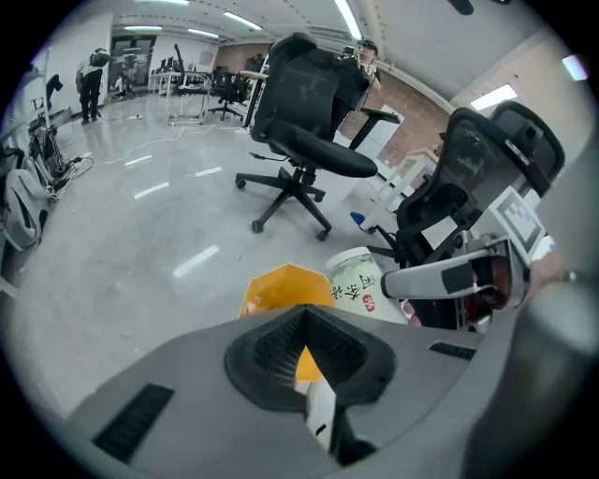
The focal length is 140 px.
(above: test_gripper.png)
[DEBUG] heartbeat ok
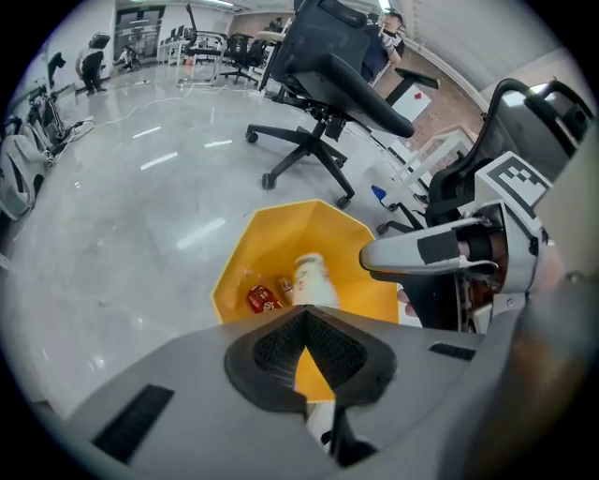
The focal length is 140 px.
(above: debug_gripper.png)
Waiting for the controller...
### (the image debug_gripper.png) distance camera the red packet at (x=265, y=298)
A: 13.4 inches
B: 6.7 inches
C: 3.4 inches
A

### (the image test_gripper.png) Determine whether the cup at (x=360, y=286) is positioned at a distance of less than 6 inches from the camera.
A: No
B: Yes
B

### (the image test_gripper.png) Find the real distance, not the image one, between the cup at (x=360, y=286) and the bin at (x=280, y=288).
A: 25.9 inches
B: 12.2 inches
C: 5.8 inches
B

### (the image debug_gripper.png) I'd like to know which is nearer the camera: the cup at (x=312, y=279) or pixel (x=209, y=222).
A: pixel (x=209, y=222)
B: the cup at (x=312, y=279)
B

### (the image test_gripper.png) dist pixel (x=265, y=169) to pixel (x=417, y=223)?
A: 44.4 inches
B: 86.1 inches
A

